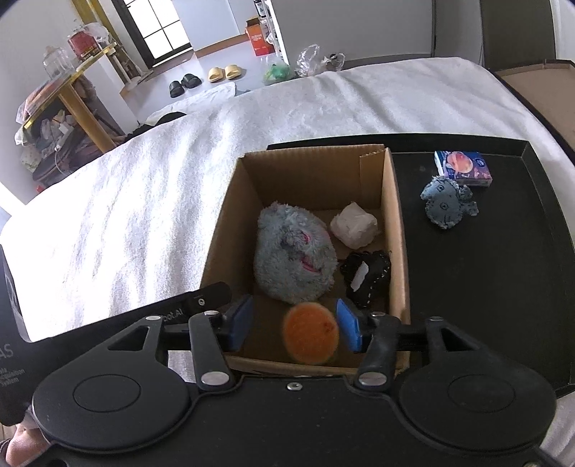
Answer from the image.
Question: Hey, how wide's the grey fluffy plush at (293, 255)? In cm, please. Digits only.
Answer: 7.2

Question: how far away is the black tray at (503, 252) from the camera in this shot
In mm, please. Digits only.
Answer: 234

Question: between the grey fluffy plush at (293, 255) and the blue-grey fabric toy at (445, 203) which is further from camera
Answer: blue-grey fabric toy

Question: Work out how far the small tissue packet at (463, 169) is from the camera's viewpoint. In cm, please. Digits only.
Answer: 27.6

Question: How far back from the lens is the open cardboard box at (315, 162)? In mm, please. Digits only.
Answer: 252

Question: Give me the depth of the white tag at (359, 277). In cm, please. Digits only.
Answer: 22.9

